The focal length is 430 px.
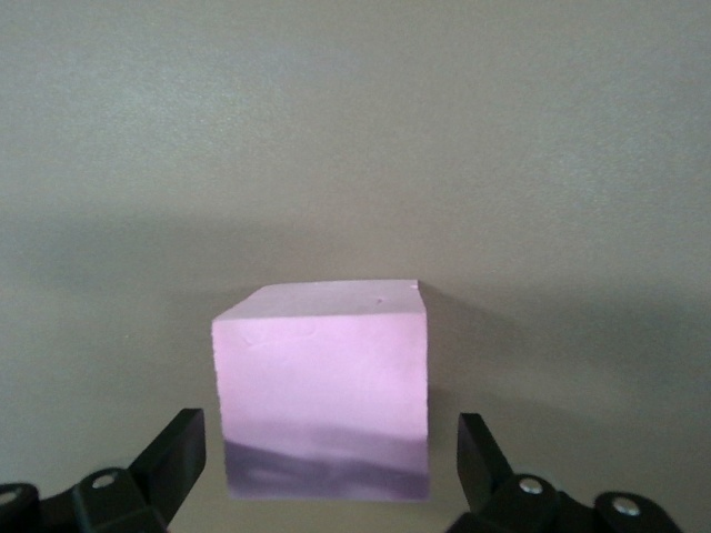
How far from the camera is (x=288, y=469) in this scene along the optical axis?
0.126 m

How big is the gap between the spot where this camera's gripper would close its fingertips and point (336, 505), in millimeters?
53

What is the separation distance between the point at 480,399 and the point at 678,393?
7.9 cm

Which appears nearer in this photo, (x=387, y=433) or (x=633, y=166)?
(x=387, y=433)

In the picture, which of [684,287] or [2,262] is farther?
[2,262]

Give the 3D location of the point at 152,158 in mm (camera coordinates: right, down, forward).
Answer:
(-86, -47, 178)

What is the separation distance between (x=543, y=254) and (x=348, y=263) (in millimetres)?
78

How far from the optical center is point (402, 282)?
17.0 cm

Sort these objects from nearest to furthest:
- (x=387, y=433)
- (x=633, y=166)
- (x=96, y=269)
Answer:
(x=387, y=433) < (x=633, y=166) < (x=96, y=269)

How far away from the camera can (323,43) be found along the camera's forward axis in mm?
166

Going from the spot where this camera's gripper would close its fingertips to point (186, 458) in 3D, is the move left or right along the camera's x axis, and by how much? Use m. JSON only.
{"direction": "left", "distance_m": 0.044}

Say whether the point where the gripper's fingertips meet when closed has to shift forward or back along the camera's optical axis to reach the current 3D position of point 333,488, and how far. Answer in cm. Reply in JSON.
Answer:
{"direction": "back", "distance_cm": 3.9}

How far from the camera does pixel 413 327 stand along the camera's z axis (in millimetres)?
118

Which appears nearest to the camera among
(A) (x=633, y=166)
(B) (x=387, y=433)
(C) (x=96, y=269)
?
(B) (x=387, y=433)

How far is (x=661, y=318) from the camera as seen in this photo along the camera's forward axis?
0.170m

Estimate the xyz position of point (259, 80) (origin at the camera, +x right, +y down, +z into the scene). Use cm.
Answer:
(-4.0, -7.6, 17.0)

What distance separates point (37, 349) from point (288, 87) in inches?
6.44

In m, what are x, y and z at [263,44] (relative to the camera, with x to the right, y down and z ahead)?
(-0.037, -0.089, 0.168)

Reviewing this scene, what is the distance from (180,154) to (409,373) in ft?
0.426

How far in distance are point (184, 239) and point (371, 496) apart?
0.125 m

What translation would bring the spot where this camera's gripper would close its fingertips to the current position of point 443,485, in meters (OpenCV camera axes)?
(0.048, 0.032, 0.024)

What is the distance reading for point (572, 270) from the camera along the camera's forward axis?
0.170 metres

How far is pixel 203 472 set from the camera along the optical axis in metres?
0.197

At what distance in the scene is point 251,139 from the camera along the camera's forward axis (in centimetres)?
17.4

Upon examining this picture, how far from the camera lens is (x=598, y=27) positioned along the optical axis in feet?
0.516

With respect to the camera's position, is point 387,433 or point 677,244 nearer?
point 387,433

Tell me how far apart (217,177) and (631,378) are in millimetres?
189
